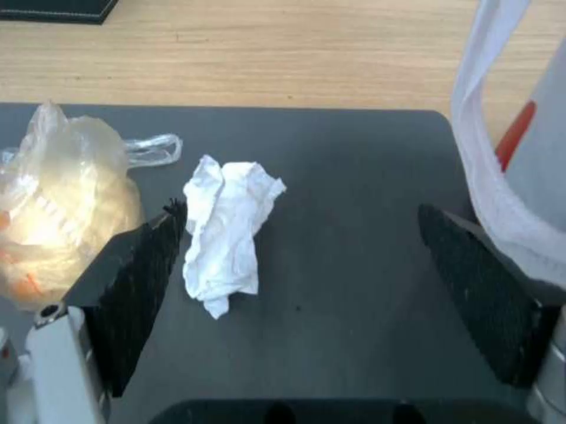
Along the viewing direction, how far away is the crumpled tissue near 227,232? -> 175 mm.
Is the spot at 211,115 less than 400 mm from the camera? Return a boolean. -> True
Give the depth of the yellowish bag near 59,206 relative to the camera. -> 154 mm.
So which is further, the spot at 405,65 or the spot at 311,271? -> The spot at 405,65.
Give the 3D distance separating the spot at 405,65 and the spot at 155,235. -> 333 mm.
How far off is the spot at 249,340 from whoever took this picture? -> 176 mm.
